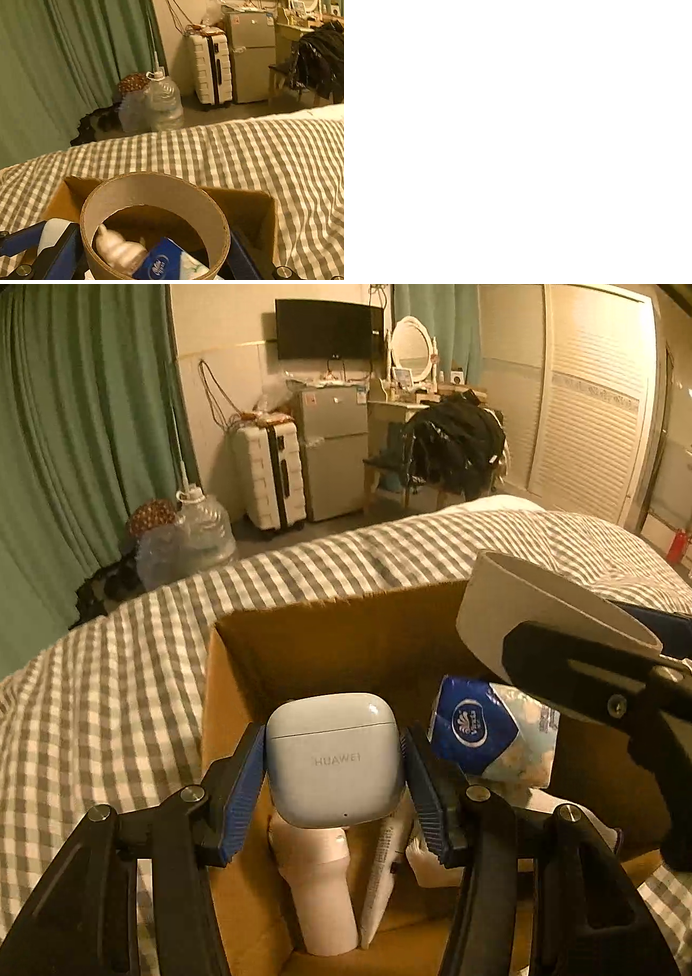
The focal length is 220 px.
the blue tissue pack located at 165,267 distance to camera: 0.16 m
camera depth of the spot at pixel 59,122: 1.52 m
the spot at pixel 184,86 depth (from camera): 2.10 m
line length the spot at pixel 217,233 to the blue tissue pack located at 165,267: 0.08 m
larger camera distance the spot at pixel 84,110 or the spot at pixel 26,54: the spot at pixel 84,110
